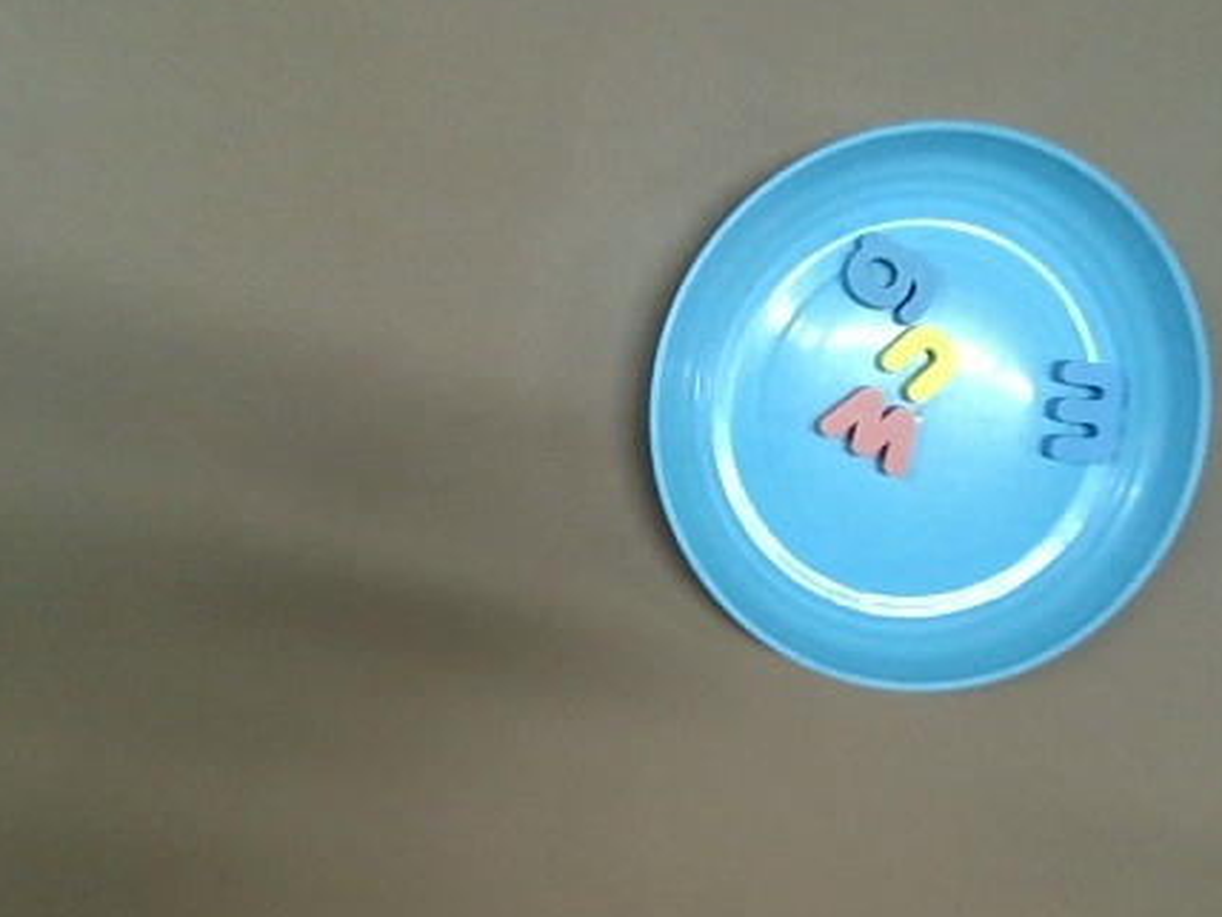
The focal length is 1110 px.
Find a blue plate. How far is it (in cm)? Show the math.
Pixel: (932, 389)
Opposite edges: (930, 124), (930, 687)
Span in the image = 687 - 124 = 563 px
Real span ≈ 19.7 cm
Distance from the camera = focal length * real span / span in the image = 1110 * 19.7 / 563 = 38.8 cm
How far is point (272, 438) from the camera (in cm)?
40.2
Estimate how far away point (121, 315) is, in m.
0.391
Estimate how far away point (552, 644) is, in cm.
42.2
